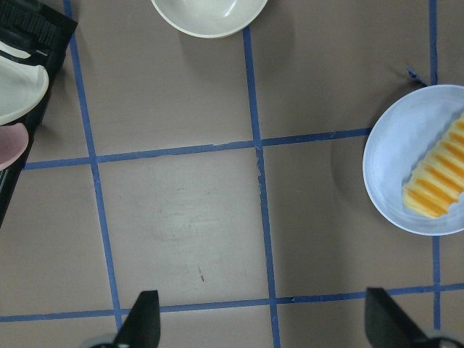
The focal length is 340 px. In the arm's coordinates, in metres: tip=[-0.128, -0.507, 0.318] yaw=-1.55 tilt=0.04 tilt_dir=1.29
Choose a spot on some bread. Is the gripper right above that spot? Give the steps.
Bread: pixel (433, 188)
Spot straight below the gripper: (253, 192)
Error right in the picture ≈ 0.229 m
Error up in the picture ≈ 0.008 m
Picture right, in the arm's axes = (cos(yaw), sin(yaw)) = (cos(-1.55), sin(-1.55)) = (0.021, -1.000)
Picture up, in the arm's axes = (-sin(yaw), cos(yaw)) = (1.000, 0.021)
Move = error right · picture right + error up · picture up = 0.229 · (0.021, -1.000) + 0.008 · (1.000, 0.021) = (0.013, -0.229) m
New position = tip + move = (-0.128, -0.507) + (0.013, -0.229) = (-0.115, -0.736) m
Distance to move = √(0.013² + (-0.229)²) = 0.229 m
Lined up (within 0.02 m)? 0.229 ≥ 0.02, so no
